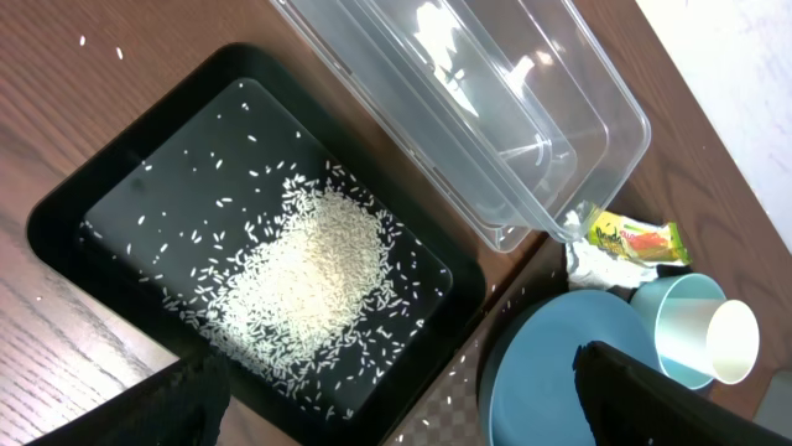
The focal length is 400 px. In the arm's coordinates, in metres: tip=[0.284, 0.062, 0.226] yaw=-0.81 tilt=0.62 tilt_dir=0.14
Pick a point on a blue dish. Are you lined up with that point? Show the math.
Blue dish: pixel (529, 403)
Where the gripper would land if lowered straight down: (282, 276)
Offset right in the picture ≈ 0.236 m
Offset up in the picture ≈ -0.129 m
Picture right, in the arm's axes = (cos(yaw), sin(yaw)) = (cos(-0.81), sin(-0.81)) = (0.689, -0.724)
Picture up, in the arm's axes = (-sin(yaw), cos(yaw)) = (0.724, 0.689)
Move = offset right × picture right + offset up × picture up = 0.236 × (0.689, -0.724) + (-0.129) × (0.724, 0.689) = (0.069, -0.260) m
Goal = tip + move = (0.284, 0.062) + (0.069, -0.260) = (0.353, -0.198) m
Length of the move = √(0.069² + (-0.260)²) = 0.269 m
Lined up (within 0.02 m)? 0.269 ≥ 0.02, so no
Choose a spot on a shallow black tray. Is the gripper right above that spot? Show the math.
Shallow black tray: pixel (78, 253)
Where the gripper would land if lowered straight down: (282, 276)
Offset right in the picture ≈ -0.130 m
Offset up in the picture ≈ 0.017 m
Picture right, in the arm's axes = (cos(yaw), sin(yaw)) = (cos(-0.81), sin(-0.81)) = (0.689, -0.724)
Picture up, in the arm's axes = (-sin(yaw), cos(yaw)) = (0.724, 0.689)
Move = offset right × picture right + offset up × picture up = -0.130 × (0.689, -0.724) + 0.017 × (0.724, 0.689) = (-0.077, 0.106) m
Goal = tip + move = (0.284, 0.062) + (-0.077, 0.106) = (0.207, 0.168) m
Length of the move = √((-0.077)² + 0.106²) = 0.131 m
Lined up (within 0.02 m)? 0.131 ≥ 0.02, so no
